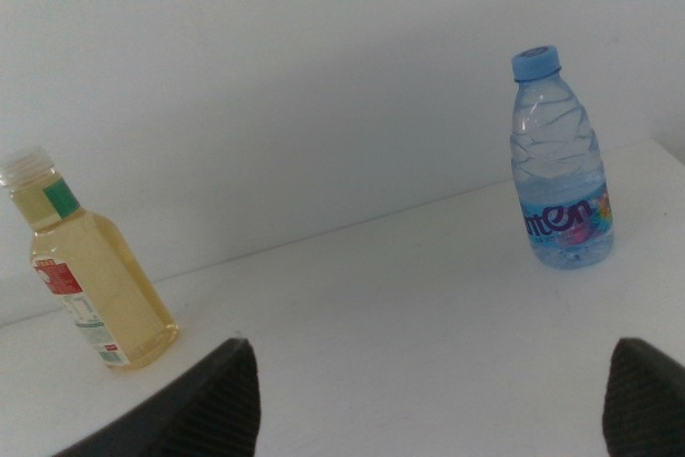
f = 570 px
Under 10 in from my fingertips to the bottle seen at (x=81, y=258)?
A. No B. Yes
A
